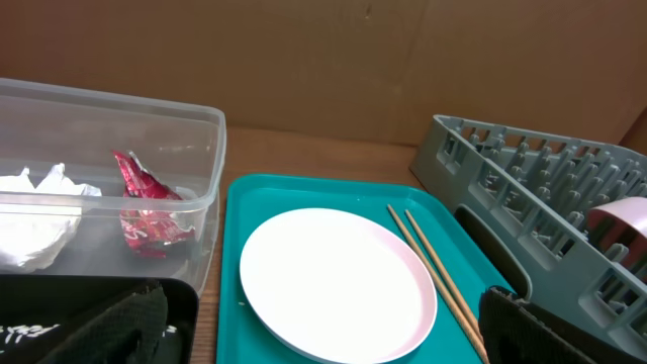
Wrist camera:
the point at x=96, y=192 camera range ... 30.7 cm
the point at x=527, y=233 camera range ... 37.1 cm
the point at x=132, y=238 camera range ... 22.7 cm
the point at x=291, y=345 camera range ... 23.9 cm
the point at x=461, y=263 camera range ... 39.5 cm
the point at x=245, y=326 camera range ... 26.4 cm
